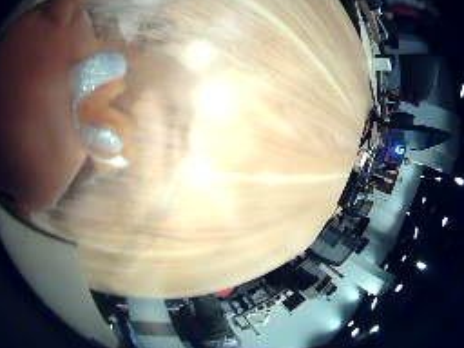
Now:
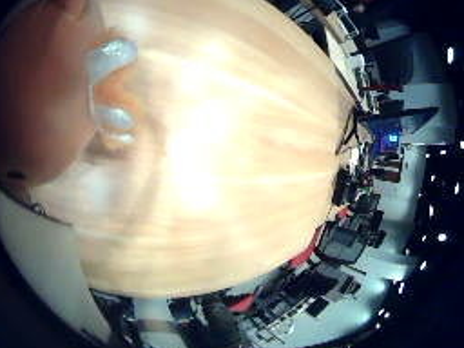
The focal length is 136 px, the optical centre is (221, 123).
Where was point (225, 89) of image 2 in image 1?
[291, 51]
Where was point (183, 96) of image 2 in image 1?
[239, 43]
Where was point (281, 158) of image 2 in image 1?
[325, 154]
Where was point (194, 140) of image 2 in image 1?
[247, 117]
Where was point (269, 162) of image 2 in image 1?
[315, 157]
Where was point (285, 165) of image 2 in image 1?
[326, 163]
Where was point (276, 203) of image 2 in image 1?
[307, 205]
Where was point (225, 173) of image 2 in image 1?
[274, 169]
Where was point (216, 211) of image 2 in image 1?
[251, 217]
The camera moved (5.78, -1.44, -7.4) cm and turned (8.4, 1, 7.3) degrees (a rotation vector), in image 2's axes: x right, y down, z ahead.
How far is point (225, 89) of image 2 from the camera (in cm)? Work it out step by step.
In image 1: (291, 51)
Lens distortion: too large to triangulate
Estimated depth ≈ 21.3 cm
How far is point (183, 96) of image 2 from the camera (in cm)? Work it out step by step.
In image 1: (239, 43)
Lens distortion: too large to triangulate
Estimated depth ≈ 18.5 cm
